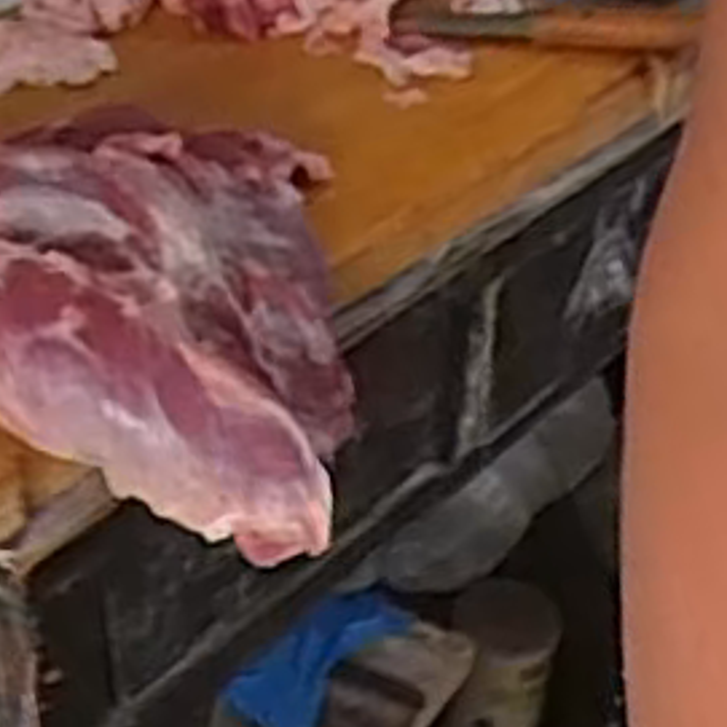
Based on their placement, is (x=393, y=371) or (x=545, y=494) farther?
(x=545, y=494)

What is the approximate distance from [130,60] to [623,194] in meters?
0.348

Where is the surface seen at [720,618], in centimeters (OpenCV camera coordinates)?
(7.0, 5.0, 33.0)

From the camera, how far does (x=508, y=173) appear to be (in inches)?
38.60

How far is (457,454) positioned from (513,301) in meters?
0.109

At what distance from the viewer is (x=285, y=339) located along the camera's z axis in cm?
75.1

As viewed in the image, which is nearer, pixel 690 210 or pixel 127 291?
pixel 690 210

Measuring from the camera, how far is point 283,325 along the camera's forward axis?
29.61 inches

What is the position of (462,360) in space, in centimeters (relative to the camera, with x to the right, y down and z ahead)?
(6.2, -0.2, 103.9)

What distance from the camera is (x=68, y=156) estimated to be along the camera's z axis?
755 millimetres

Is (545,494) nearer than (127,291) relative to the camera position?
No

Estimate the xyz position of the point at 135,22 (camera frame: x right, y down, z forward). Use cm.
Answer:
(-15.3, -22.8, 109.5)

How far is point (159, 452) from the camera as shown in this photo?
679 mm

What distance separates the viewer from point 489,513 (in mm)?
1487

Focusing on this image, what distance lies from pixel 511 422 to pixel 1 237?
504mm

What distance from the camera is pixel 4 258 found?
695 millimetres

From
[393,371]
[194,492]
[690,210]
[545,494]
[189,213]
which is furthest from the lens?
[545,494]

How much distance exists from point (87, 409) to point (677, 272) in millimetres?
381

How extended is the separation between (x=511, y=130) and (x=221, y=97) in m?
0.186

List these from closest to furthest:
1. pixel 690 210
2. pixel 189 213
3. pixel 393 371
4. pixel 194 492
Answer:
pixel 690 210 → pixel 194 492 → pixel 189 213 → pixel 393 371

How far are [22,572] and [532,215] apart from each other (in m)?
0.438

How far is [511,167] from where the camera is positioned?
3.227 ft

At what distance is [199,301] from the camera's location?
73.0 cm
